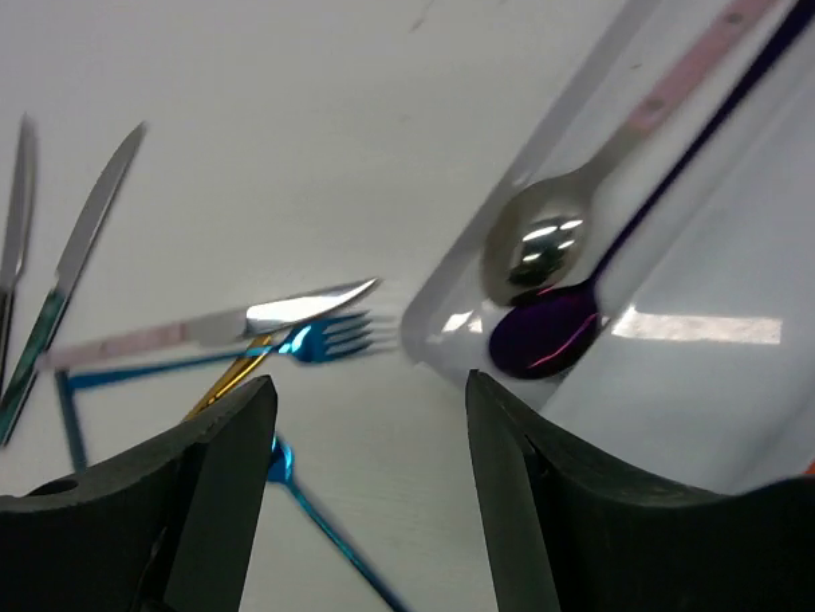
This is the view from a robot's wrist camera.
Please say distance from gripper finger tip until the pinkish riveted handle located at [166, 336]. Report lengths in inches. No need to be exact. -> 8 in
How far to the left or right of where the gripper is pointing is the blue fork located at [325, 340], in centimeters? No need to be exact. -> 3 cm left
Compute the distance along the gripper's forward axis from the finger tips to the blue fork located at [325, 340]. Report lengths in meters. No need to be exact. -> 0.09 m
